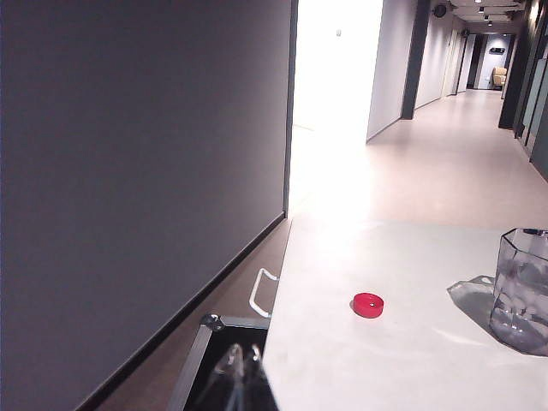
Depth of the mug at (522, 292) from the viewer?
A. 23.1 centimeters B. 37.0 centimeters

B.

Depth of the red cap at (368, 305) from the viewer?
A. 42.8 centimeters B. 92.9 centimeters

A.

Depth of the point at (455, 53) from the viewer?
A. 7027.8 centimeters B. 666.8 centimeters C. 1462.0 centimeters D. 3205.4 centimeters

B.

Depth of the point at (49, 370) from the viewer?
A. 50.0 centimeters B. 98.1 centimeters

B.

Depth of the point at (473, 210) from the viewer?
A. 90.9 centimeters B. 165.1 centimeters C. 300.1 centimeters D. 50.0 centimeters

C.

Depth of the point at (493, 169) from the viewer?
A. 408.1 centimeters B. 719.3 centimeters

A.

